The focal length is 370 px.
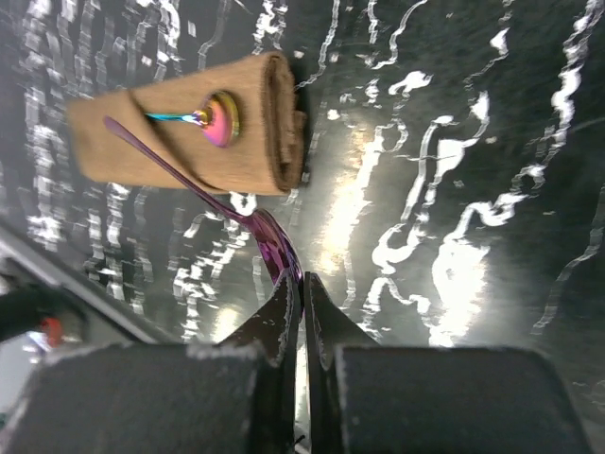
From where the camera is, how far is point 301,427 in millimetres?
92

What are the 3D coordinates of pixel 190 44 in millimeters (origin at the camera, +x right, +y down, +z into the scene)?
(-93, -149, 294)

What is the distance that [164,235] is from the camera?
35.7cm

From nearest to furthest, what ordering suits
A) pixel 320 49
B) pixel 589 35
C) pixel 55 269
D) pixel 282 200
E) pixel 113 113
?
pixel 589 35 < pixel 320 49 < pixel 282 200 < pixel 113 113 < pixel 55 269

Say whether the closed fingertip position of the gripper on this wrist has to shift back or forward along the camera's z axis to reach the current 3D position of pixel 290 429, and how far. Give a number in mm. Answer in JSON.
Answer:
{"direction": "back", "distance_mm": 85}

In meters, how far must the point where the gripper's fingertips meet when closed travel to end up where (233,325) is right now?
0.209

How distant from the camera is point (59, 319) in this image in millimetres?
481

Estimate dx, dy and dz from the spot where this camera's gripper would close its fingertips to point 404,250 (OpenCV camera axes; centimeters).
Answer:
(6.6, -0.7, 9.4)

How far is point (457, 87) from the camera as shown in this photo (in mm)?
208

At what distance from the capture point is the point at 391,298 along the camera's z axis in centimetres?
25.4

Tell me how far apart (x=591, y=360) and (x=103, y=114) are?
40.1 cm

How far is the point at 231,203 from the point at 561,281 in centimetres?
23.4

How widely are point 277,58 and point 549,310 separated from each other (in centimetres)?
22.3

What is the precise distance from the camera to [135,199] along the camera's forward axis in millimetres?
367

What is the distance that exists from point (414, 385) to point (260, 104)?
22.9 cm

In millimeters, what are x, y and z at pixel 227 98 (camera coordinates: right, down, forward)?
(-54, -90, 251)

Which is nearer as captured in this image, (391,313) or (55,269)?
(391,313)

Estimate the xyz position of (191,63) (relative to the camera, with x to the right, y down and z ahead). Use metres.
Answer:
(-0.093, -0.135, 0.297)

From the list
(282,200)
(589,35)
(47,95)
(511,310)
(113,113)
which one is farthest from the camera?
(47,95)

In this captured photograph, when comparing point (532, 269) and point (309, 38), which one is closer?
point (532, 269)

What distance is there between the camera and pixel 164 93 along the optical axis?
0.290 meters

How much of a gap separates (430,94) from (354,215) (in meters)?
0.089

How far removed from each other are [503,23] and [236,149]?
6.90 inches

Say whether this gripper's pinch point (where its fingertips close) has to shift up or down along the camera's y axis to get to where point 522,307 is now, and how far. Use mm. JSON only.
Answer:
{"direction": "down", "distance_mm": 26}

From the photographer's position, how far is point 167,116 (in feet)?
0.954

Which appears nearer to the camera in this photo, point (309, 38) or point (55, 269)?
point (309, 38)

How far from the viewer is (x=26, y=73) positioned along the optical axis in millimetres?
416
